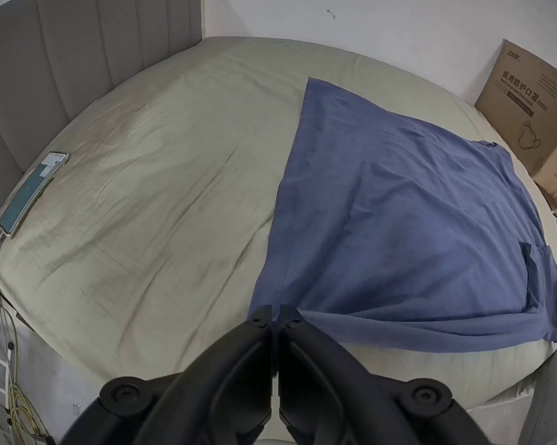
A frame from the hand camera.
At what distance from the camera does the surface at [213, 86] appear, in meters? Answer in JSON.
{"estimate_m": 0.364}
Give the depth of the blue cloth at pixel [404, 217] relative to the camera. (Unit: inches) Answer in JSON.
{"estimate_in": 8.3}
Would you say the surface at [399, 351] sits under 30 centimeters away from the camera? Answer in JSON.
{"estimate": true}
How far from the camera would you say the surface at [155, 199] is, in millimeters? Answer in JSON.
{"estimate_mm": 203}
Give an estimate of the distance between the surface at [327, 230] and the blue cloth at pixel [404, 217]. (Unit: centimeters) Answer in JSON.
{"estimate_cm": 9.5}
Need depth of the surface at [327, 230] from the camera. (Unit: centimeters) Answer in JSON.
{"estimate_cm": 19.5}
